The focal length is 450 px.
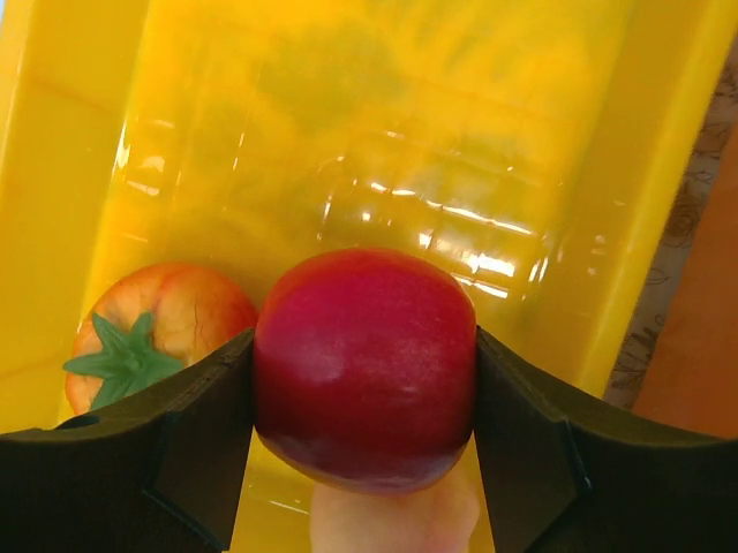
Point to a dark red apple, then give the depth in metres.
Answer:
[366,363], 0.112 metres

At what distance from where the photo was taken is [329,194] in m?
0.22

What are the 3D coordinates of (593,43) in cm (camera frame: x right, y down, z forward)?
(10.3, -11.0, 20.7)

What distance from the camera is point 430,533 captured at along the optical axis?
16.3 cm

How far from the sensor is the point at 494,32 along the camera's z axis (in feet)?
0.69

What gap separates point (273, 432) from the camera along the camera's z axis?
122 mm

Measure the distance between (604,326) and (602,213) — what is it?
0.157 ft

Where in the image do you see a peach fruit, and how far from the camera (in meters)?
[391,521], 0.162 meters

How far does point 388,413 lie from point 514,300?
13.0 cm

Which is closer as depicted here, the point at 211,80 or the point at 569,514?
the point at 569,514

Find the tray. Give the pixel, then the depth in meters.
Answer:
[379, 138], 0.217 meters

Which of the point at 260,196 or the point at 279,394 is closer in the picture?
the point at 279,394

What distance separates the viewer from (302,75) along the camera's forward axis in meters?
0.21

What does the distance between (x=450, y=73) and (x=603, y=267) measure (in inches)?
4.49

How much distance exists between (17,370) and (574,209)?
0.861ft

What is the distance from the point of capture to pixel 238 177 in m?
0.22

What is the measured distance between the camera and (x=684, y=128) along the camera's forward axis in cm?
15.3

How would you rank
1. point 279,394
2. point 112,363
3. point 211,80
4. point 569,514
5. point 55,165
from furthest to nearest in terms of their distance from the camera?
point 211,80 > point 55,165 > point 112,363 > point 279,394 > point 569,514

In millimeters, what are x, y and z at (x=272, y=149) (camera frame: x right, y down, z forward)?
(-47, -64, 219)

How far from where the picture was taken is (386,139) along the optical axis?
216 mm

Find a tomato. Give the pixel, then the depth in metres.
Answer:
(162,328), 0.164 metres
